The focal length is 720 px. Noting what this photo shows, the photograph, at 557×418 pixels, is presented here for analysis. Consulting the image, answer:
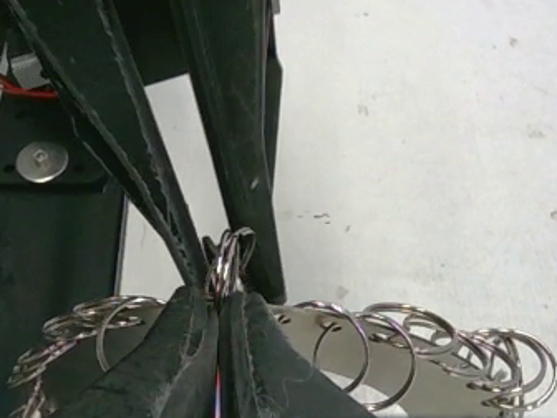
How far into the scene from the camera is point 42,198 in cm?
39.9

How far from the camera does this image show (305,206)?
407mm

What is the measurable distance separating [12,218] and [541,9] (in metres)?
0.375

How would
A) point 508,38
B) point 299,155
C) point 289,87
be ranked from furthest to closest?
point 508,38 > point 289,87 > point 299,155

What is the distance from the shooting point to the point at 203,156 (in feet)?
1.393

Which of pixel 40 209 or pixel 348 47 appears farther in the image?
pixel 348 47

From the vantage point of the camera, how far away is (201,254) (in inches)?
6.50

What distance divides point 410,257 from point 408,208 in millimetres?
33

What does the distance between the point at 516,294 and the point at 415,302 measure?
5.3cm

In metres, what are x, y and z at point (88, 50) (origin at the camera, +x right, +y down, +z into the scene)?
(-0.040, -0.033, 0.148)

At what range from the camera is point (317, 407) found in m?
0.085

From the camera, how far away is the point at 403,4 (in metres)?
0.505

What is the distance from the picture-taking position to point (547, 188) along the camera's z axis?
421 mm

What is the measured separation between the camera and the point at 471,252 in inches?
15.52

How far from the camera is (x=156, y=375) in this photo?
95 mm

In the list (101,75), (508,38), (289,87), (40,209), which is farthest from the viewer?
(508,38)

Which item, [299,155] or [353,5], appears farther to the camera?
[353,5]

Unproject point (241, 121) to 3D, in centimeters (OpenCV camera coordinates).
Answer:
(-0.8, -1.9, 15.8)

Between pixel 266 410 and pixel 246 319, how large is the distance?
3.9 centimetres

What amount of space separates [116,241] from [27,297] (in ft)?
0.183

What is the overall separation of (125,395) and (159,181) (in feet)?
0.256

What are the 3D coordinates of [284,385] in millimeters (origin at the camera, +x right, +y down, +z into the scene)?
(1, 23, 92)

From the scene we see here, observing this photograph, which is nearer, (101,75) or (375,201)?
(101,75)
